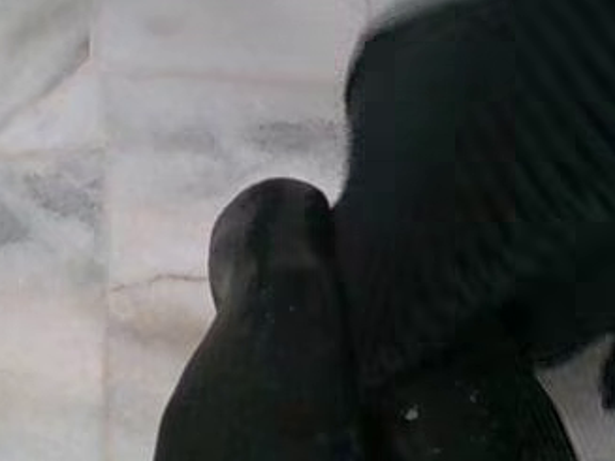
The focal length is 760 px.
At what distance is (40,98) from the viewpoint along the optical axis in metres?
0.76

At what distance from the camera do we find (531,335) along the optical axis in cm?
8.5

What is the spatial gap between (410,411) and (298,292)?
15mm

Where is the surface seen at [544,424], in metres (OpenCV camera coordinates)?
(0.019, 0.016, 0.062)

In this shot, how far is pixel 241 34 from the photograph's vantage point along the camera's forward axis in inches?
30.30

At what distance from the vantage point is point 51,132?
74.9cm

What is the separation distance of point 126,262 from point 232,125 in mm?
169

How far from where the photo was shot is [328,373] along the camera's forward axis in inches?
2.43

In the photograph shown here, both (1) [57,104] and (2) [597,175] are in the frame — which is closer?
(2) [597,175]

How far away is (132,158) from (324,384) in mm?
704

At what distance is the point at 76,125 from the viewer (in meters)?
0.75

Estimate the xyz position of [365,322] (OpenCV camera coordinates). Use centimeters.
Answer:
(0.5, 0.8, 7.0)

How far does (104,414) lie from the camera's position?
2.209 ft

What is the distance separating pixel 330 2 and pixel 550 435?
0.76m

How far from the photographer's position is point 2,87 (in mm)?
767

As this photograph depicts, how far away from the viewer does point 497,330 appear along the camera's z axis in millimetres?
70

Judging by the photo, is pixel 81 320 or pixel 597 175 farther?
pixel 81 320

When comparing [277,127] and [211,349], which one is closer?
[211,349]

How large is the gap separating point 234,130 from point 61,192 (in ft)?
0.59

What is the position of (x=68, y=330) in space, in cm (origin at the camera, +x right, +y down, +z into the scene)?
(-22.2, 9.3, 69.5)
